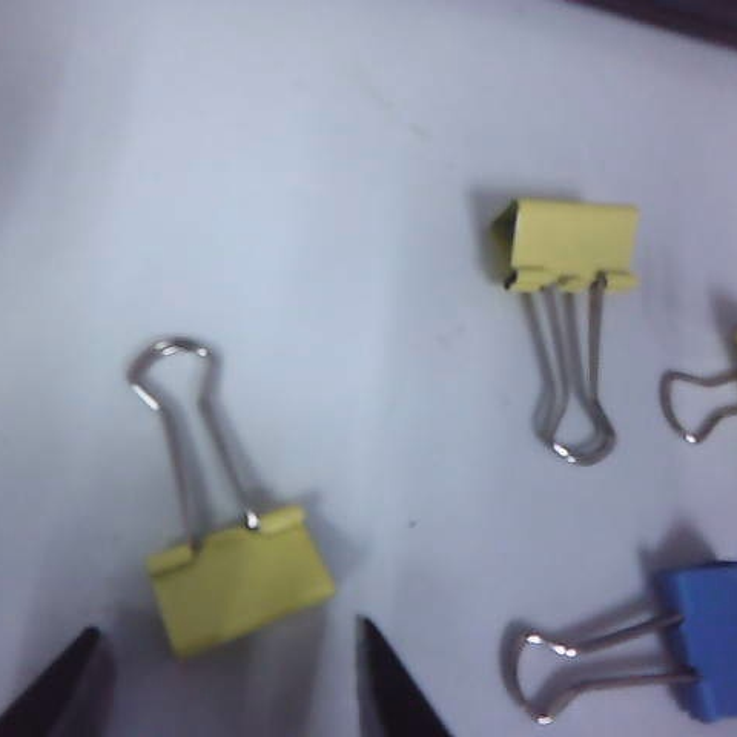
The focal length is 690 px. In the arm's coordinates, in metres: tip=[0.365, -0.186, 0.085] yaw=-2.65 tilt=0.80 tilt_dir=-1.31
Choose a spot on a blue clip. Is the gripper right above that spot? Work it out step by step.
Blue clip: at (716, 636)
Spot straight below the gripper: (226, 646)
Gap right in the picture ≈ 0.080 m
Gap up in the picture ≈ 0.003 m
Picture right, in the arm's axes = (cos(yaw), sin(yaw)) = (cos(-2.65), sin(-2.65)) = (-0.882, -0.472)
Picture up, in the arm's axes = (-sin(yaw), cos(yaw)) = (0.472, -0.882)
Move = gap right · picture right + gap up · picture up = 0.080 · (-0.882, -0.472) + 0.003 · (0.472, -0.882) = (-0.069, -0.040) m
New position = tip + move = (0.365, -0.186) + (-0.069, -0.040) = (0.296, -0.226) m
Length of the move = √((-0.069)² + (-0.040)²) = 0.080 m
Lined up (within 0.02 m)? 0.080 ≥ 0.02, so no
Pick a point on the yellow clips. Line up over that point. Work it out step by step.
Yellow clips: at (241, 576)
Spot straight below the gripper: (226, 646)
Gap right in the picture ≈ 0.002 m
Gap up in the picture ≈ 0.009 m
Picture right, in the arm's axes = (cos(yaw), sin(yaw)) = (cos(-2.65), sin(-2.65)) = (-0.882, -0.472)
Picture up, in the arm's axes = (-sin(yaw), cos(yaw)) = (0.472, -0.882)
Move = gap right · picture right + gap up · picture up = 0.002 · (-0.882, -0.472) + 0.009 · (0.472, -0.882) = (0.002, -0.009) m
New position = tip + move = (0.365, -0.186) + (0.002, -0.009) = (0.367, -0.195) m
Length of the move = √(0.002² + (-0.009)²) = 0.009 m
Lined up before moving (within 0.02 m)? 0.009 < 0.02, so yes
